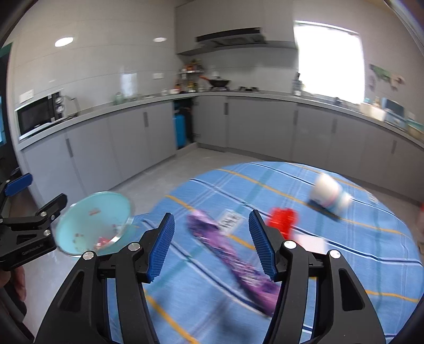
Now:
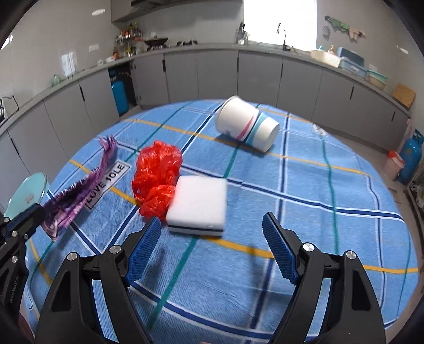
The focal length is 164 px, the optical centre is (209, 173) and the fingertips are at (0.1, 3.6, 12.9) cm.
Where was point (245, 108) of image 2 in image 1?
[331, 183]
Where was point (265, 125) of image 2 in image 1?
[343, 198]
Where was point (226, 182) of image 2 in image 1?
[323, 240]
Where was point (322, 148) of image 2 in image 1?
[375, 214]
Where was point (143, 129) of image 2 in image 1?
[244, 183]
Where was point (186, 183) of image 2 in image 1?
[303, 240]
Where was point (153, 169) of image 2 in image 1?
[283, 228]
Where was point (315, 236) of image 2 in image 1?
[368, 276]
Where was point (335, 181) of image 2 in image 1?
[382, 240]
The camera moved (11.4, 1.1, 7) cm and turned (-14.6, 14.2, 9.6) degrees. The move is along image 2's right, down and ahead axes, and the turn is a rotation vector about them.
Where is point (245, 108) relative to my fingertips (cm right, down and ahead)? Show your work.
Same point in image 1: (331, 183)
Lens distortion: too large to triangulate
Depth ≈ 23.2 cm
Right of the camera ≈ 5.4 cm
Down from the camera ≈ -10.0 cm
From the fingertips = (right, down, depth) − fingertips = (5.4, -10.0, 23.2) − (0.1, 3.6, 12.9) = (5.3, -13.6, 10.3) cm
Between the fingers? no
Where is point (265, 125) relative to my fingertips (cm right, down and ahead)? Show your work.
Same point in image 1: (343, 198)
Lens distortion: too large to triangulate
Depth ≈ 21.6 cm
Right of the camera ≈ 7.8 cm
Down from the camera ≈ -6.9 cm
From the fingertips = (right, down, depth) − fingertips = (7.8, -6.9, 21.6) − (0.1, 3.6, 12.9) = (7.7, -10.5, 8.7) cm
Between the fingers? no
